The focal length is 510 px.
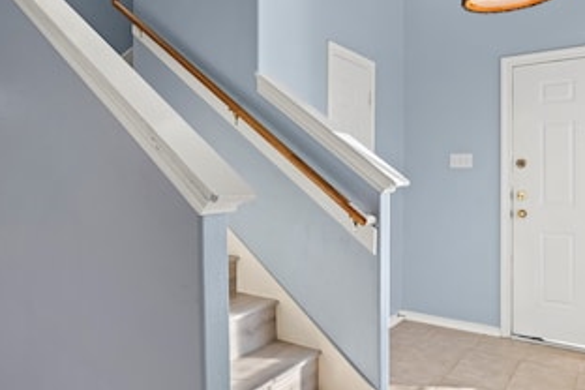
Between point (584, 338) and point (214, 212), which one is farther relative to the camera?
point (584, 338)

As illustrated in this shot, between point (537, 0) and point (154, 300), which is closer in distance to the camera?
point (154, 300)

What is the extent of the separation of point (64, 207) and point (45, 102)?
384mm

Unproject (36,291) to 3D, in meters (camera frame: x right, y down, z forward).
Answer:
(-0.92, 0.35, 1.72)

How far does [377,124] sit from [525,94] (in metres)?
1.10

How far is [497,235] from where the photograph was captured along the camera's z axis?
4224mm

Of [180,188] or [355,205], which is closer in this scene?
[180,188]

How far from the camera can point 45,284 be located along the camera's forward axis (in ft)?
5.52

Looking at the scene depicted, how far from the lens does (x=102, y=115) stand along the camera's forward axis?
1.47m

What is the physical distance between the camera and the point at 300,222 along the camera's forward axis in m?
2.58

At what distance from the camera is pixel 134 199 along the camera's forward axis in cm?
139

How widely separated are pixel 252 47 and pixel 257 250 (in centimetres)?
107

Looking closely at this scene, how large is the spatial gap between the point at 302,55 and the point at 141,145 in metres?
1.85

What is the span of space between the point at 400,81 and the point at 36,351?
3583 mm

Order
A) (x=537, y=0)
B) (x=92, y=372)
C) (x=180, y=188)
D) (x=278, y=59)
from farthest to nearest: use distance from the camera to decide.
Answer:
(x=278, y=59), (x=537, y=0), (x=92, y=372), (x=180, y=188)

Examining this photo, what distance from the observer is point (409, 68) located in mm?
4500

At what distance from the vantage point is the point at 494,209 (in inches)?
167

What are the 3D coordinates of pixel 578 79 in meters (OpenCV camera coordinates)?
(1.97, -0.82, 3.90)

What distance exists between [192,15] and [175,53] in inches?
10.2

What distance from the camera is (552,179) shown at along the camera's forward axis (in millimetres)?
4018

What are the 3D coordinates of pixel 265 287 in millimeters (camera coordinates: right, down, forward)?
(-161, 478, 2673)

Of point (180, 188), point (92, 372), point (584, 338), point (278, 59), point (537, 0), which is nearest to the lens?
point (180, 188)

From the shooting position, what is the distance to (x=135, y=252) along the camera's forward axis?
1.40 meters
